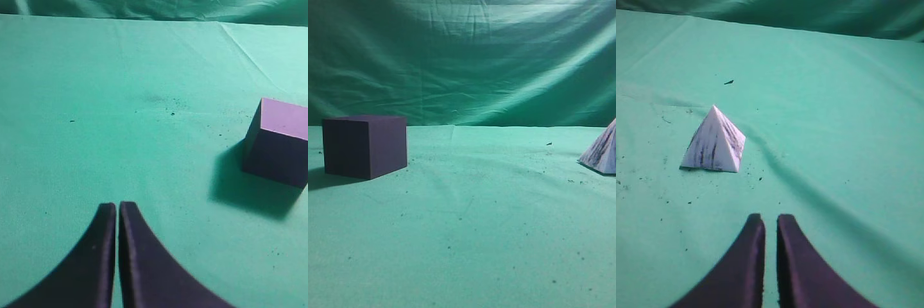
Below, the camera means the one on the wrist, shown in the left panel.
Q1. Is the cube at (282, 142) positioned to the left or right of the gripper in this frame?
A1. Right

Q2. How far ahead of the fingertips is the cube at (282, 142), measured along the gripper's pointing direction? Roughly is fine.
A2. 18 centimetres

